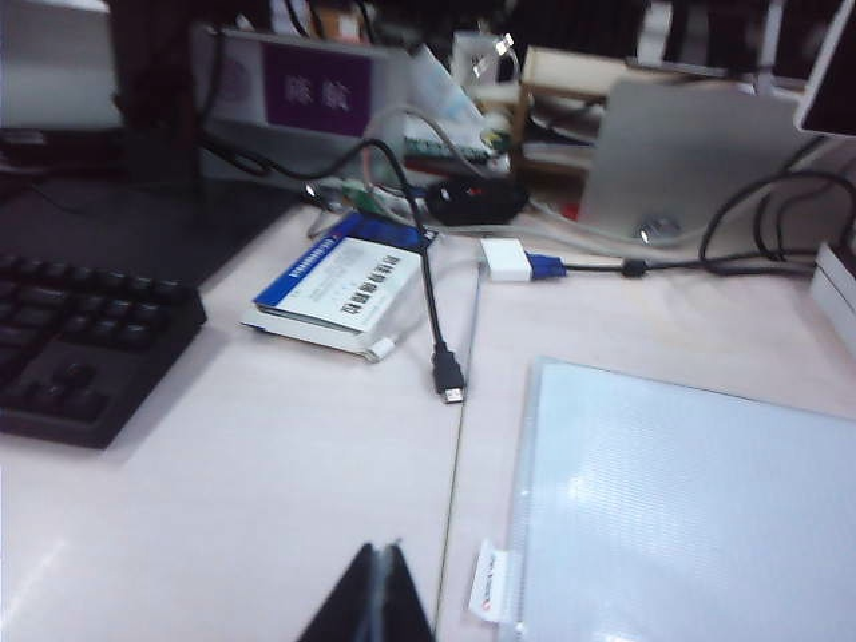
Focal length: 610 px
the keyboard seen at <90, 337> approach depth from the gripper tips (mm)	264
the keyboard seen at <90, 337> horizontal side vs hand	left
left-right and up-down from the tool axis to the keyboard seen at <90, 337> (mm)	left by 213, down by 115
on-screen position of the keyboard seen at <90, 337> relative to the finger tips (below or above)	above
